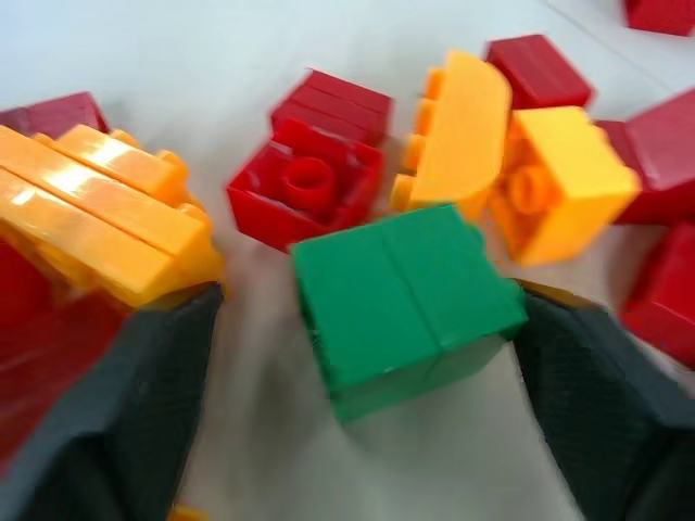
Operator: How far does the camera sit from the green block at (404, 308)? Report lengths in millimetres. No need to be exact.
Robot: 79
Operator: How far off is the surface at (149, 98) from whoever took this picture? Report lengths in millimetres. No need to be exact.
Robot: 152
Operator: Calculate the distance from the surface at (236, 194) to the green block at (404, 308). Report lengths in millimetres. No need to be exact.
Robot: 53
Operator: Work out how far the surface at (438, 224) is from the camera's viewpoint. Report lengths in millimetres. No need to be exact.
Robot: 91
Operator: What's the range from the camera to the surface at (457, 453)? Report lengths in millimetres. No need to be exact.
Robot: 93
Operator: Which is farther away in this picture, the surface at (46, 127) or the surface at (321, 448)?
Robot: surface at (46, 127)
